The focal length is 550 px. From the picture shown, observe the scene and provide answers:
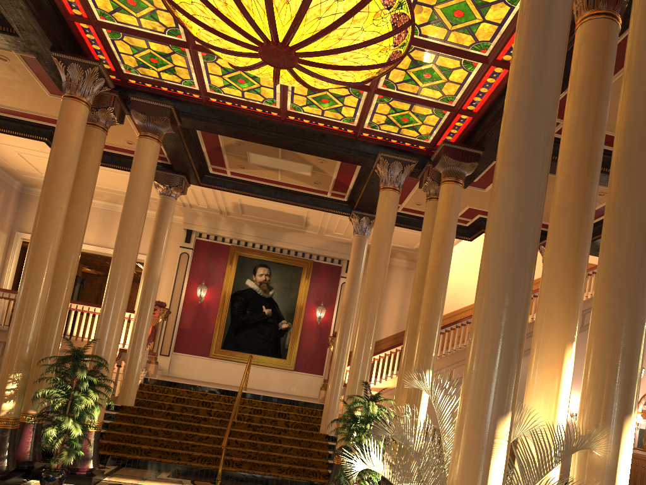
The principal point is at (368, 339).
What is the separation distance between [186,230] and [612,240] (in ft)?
48.5

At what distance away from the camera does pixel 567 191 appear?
14.6ft

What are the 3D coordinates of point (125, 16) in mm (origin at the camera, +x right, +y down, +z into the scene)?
(-3108, -4102, 6960)

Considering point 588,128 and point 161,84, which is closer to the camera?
point 588,128

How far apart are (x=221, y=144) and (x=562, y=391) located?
861 centimetres

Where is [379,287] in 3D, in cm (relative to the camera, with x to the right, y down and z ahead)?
(21, -87, 901)

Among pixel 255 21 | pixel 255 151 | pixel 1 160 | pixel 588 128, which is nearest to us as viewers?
pixel 588 128

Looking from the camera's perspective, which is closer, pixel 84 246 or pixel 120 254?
pixel 120 254

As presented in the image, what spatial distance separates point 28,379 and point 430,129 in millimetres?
6861

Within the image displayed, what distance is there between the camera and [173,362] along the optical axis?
16.1m

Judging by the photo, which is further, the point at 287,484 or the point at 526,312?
the point at 287,484

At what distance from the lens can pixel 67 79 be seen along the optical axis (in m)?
7.59

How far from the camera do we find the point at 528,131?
3470 mm

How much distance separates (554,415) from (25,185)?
1705cm

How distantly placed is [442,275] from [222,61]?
14.3 ft

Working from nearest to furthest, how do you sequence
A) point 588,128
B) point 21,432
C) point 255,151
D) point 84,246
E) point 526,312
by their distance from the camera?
point 526,312, point 588,128, point 21,432, point 255,151, point 84,246

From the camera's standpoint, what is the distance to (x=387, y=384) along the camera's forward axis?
1351cm

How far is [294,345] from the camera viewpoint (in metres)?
16.7

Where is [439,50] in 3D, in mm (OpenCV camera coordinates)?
(831, -3475, 6590)

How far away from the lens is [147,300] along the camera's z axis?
37.6 feet

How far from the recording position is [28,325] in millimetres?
7352

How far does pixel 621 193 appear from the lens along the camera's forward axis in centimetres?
364

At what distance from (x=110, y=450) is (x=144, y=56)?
6595mm
